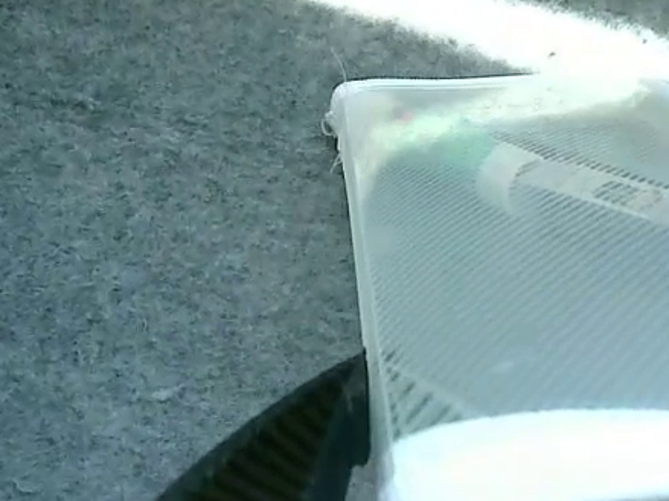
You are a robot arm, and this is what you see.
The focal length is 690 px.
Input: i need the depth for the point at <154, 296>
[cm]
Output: 32.2 centimetres
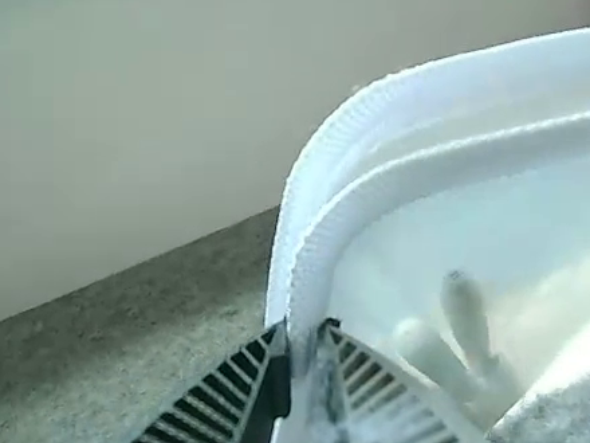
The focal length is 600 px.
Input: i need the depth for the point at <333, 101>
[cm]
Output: 48.7 centimetres
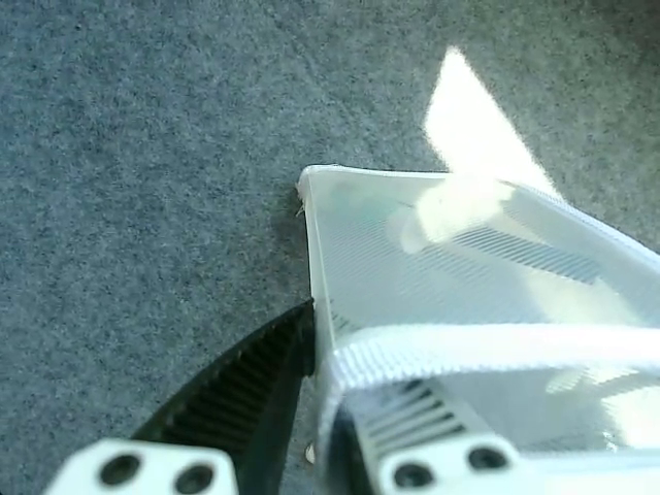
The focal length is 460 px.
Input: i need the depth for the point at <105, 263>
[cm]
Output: 27.7 centimetres
